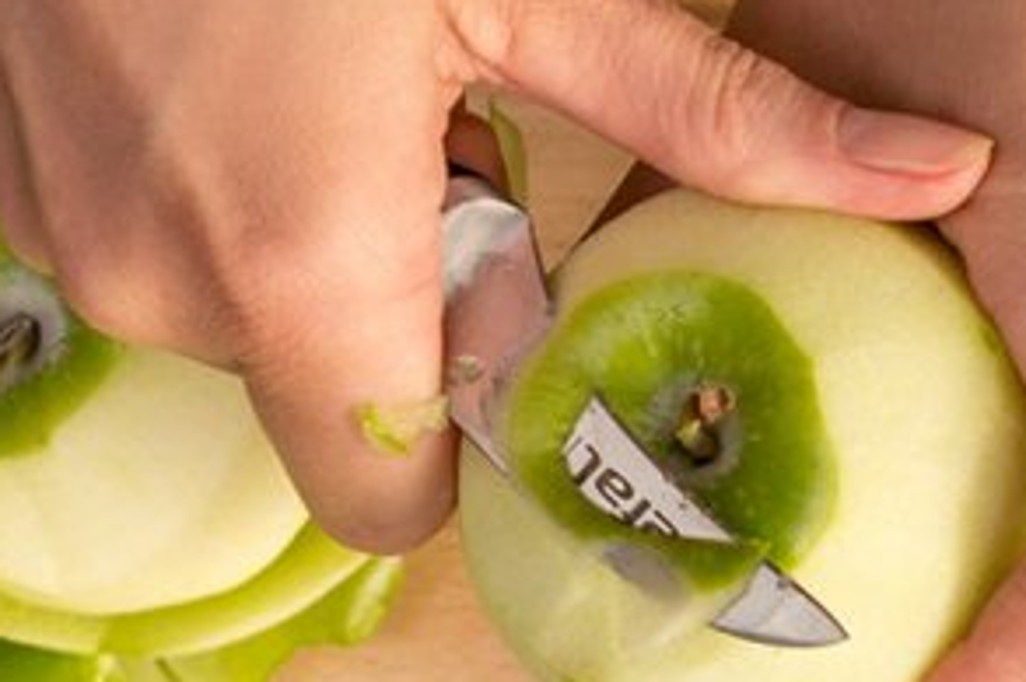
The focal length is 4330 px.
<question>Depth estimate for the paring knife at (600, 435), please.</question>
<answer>~52.6 centimeters</answer>
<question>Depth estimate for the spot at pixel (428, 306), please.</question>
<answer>~53.0 centimeters</answer>
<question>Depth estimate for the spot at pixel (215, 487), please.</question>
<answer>~59.6 centimeters</answer>
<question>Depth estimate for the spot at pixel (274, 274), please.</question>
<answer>~52.3 centimeters</answer>
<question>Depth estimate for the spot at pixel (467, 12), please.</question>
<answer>~51.7 centimeters</answer>
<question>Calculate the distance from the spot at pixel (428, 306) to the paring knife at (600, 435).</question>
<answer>~2.7 centimeters</answer>
